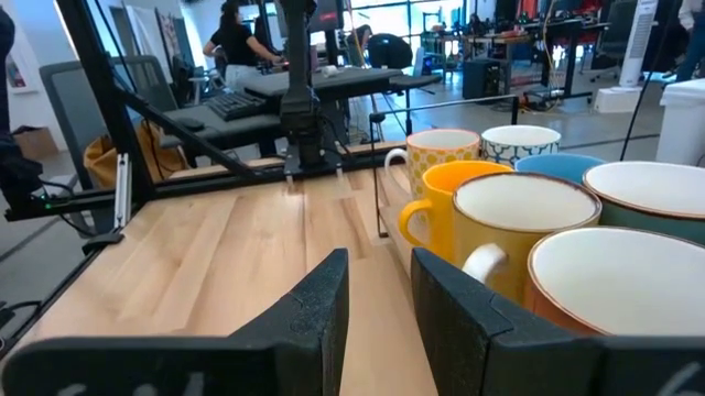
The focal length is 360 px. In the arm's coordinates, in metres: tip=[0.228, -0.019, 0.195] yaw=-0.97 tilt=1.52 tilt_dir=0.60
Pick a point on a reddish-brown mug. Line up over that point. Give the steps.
Reddish-brown mug: pixel (617, 279)
Going straight down, the gripper lands: below the picture
Offset right in the picture ≈ 0.116 m
Offset up in the picture ≈ 0.053 m
Picture right, in the arm's axes = (cos(yaw), sin(yaw)) = (cos(-0.97), sin(-0.97)) = (0.565, -0.825)
Picture up, in the arm's axes = (-sin(yaw), cos(yaw)) = (0.825, 0.565)
Move = offset right · picture right + offset up · picture up = 0.116 · (0.565, -0.825) + 0.053 · (0.825, 0.565) = (0.109, -0.066) m
Goal = tip + move = (0.228, -0.019) + (0.109, -0.066) = (0.337, -0.085) m
Length of the move = √(0.109² + (-0.066)²) = 0.127 m
Lined up to begin with (within 0.02 m)? 0.127 ≥ 0.02, so no
